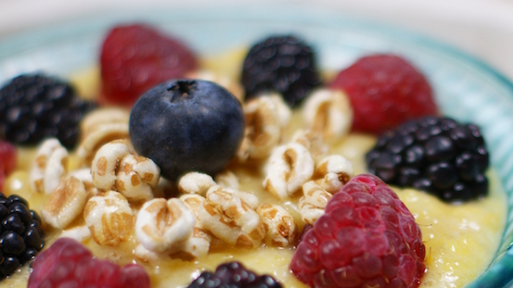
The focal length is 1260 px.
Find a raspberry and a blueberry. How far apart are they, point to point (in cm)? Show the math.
Raspberry: at (362, 245), depth ≈ 17.9 cm
Blueberry: at (187, 127), depth ≈ 19.3 cm
Difference across the image ≈ 3.3 cm
Depth difference = 19.3 − 17.9 = 1.4 cm
Total distance = √(difference across the image² + depth difference²) = √(3.3² + 1.4²) = 3.6 cm
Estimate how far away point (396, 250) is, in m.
0.182
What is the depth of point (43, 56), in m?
0.250
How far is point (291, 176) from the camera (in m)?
0.200
